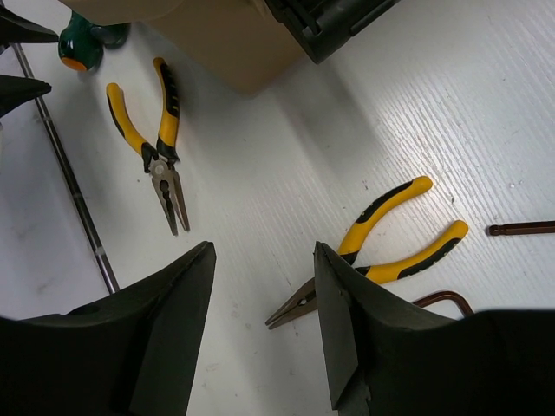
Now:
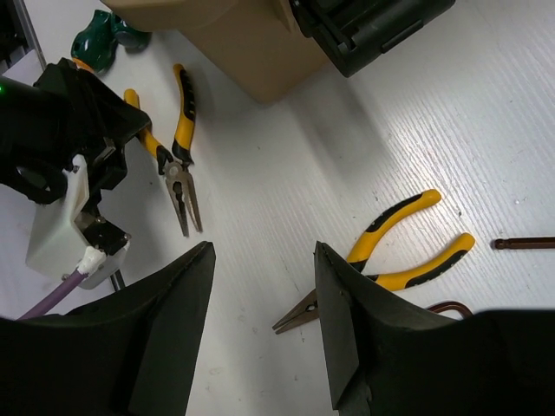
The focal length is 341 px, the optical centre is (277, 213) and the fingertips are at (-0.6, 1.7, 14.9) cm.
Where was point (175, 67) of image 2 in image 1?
[155, 61]
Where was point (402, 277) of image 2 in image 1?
[394, 268]
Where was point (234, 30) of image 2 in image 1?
[202, 20]
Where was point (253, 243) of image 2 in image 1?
[243, 238]
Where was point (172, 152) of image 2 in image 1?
[157, 149]
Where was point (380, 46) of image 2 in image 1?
[348, 28]
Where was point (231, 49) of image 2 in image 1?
[202, 40]
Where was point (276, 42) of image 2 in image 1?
[251, 30]
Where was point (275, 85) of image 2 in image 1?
[257, 75]
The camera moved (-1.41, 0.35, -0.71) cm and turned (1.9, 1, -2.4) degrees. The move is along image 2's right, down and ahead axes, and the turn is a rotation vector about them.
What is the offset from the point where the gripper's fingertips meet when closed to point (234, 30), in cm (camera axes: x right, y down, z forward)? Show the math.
Match in image 1: (202, 20)
Lens distortion: small
Without the rotation = (202, 20) rotated by (-1.9, -1, 2.4) degrees = (205, 31)
Parallax in x = 205 - 234 = -29 px
Pixels from centre = 205 - 277 = -72 px
Depth = (focal length × move right - pixels from centre × move ahead) / parallax = (341 × (-1.41) - (-72) × (-0.71)) / (-29) = (-480.81 - 51.12) / (-29) = -531.93 / (-29) = 18.3 cm
Right of the camera = (x - centre x) × depth / focal length = (234 - 277) × 18.3 / 341 = -2.3 cm
Down from the camera = (y - centre y) × depth / focal length = (30 - 213) × 18.3 / 341 = -9.8 cm
Offset = (right, down, depth) - fingertips = (-2.3, -9.8, 18.3) - (-0.6, 1.7, 14.9) = (-1.7, -11.5, 3.4) cm
Would the fingertips close on that exact spot? no
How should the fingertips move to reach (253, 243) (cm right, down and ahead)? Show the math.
Match in image 1: (243, 238)
Lens distortion: small
Without the rotation = (243, 238) rotated by (-1.9, -1, 2.4) degrees = (236, 248)
Parallax in x = 236 - 253 = -17 px
Pixels from centre = 236 - 277 = -41 px
Depth = (focal length × move right - pixels from centre × move ahead) / parallax = (341 × (-1.41) - (-41) × (-0.71)) / (-17) = (-480.81 - 29.11) / (-17) = -509.92 / (-17) = 30.0 cm
Right of the camera = (x - centre x) × depth / focal length = (253 - 277) × 30.0 / 341 = -2.1 cm
Down from the camera = (y - centre y) × depth / focal length = (243 - 213) × 30.0 / 341 = 2.6 cm
Offset = (right, down, depth) - fingertips = (-2.1, 2.6, 30.0) - (-0.6, 1.7, 14.9) = (-1.5, 0.9, 15.1) cm
Would the fingertips close on that exact spot? no
